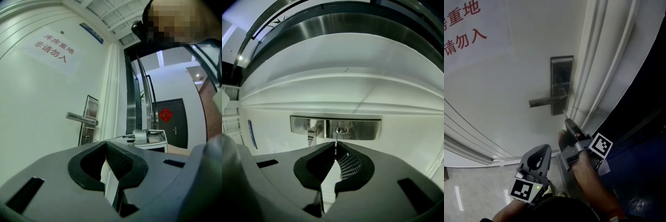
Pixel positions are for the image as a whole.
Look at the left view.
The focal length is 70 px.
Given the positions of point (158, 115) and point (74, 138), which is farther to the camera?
point (158, 115)

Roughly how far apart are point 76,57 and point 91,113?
1.033 feet

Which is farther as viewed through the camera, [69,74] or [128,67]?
[128,67]

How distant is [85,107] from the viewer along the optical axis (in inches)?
11.38

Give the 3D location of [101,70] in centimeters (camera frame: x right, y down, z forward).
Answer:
(-6.1, -28.4, 41.5)

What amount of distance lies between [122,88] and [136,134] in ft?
1.585

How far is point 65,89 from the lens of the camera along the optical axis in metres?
0.219

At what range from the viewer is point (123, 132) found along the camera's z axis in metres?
0.495

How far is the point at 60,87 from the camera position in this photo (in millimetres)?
202

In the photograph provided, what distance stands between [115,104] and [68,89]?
0.924ft

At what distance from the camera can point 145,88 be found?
596mm

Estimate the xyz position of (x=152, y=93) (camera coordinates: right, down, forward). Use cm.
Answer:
(91.7, -36.8, 130.0)

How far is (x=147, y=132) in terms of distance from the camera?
161 millimetres

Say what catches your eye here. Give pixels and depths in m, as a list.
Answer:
- plate (90, 113): 0.304 m

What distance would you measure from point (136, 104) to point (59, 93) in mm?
592

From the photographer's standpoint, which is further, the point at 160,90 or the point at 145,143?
the point at 160,90

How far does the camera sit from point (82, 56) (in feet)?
0.955

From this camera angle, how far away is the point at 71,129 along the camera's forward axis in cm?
22.6
